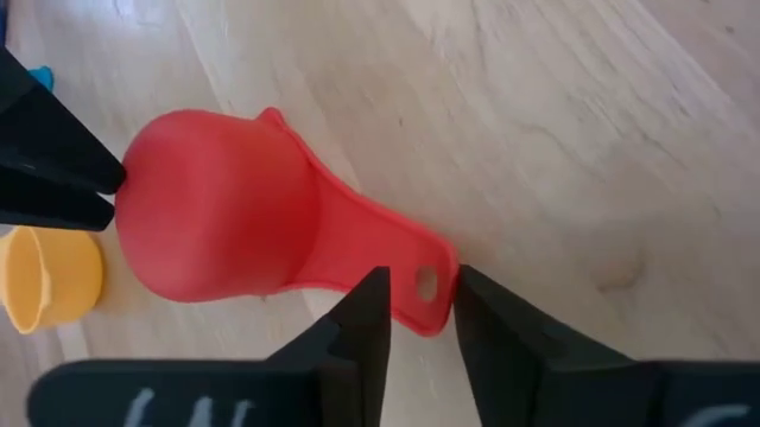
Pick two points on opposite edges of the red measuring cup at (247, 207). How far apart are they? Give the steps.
Physical size ≈ 11.2 cm
Opposite edges: (119, 190), (434, 233)
Size in the image = sqrt((434 - 119)^2 + (233 - 190)^2) = 318 px
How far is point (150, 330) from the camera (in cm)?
23.0
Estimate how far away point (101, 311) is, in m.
0.266
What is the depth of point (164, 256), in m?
0.127
